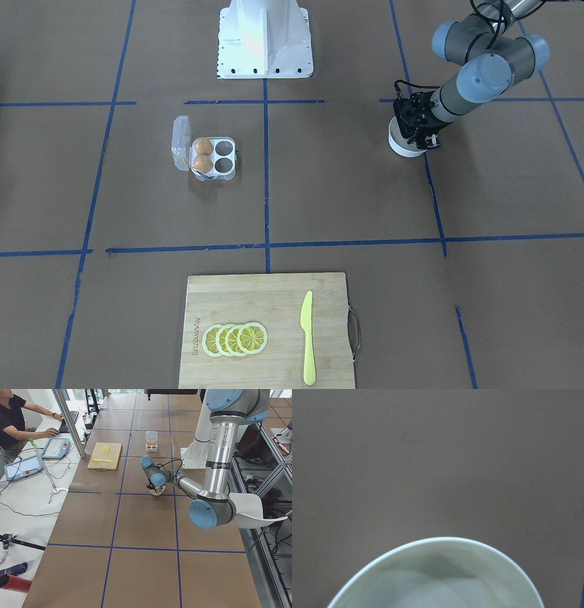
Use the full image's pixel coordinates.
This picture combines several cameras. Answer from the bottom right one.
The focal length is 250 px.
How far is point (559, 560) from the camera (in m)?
0.196
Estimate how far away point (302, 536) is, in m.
0.143
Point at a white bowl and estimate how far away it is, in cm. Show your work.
Location: (440, 541)
Edge pixels: (344, 585), (533, 585)
Size in pixels = 533 − 344 = 189 px
Real size ≈ 9.6 cm
Distance from the camera = focal length × real size / size in pixels = 250 × 9.6 / 189 = 12.7 cm
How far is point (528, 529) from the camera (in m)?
0.188
